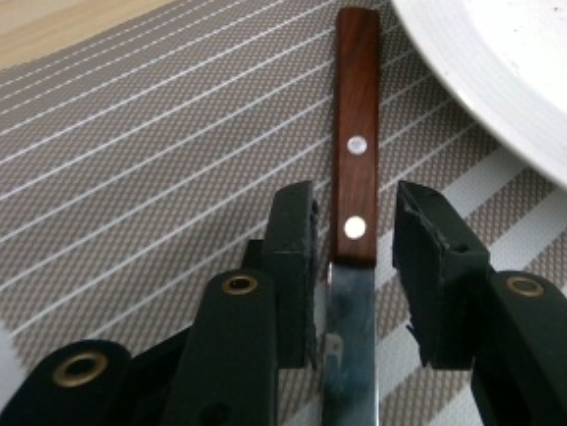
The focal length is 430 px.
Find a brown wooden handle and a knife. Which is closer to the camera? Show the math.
Brown wooden handle: pixel (356, 67), depth ~ 14.2 cm
Knife: pixel (350, 387), depth ~ 10.8 cm
Depths: 10.8 < 14.2
Closer to the camera: knife
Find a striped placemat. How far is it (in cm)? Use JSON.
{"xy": [122, 146], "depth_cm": 13.7}
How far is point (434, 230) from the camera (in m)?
0.08
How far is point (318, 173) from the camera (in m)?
0.14
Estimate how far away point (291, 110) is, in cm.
14.7
